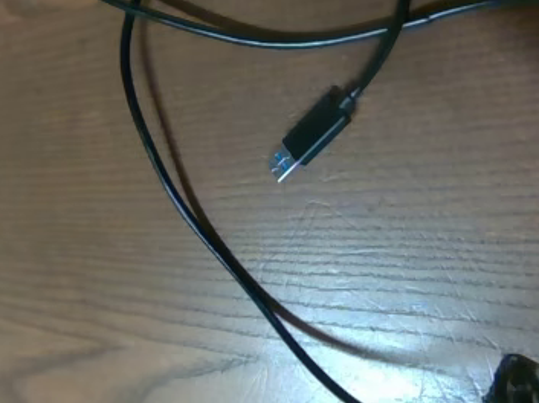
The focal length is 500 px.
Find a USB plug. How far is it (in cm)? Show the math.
Position in the image: (325, 121)
Endpoints: (272, 172), (349, 96)
Size in the image = √((349 - 272)² + (172 - 96)²) = 108 px
True size ≈ 4.4 cm
Depth = focal length × true size / size in the image = 500 × 4.4 / 108 = 20.4 cm
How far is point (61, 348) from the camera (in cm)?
29.6
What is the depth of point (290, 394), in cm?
24.0
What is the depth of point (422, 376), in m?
0.213
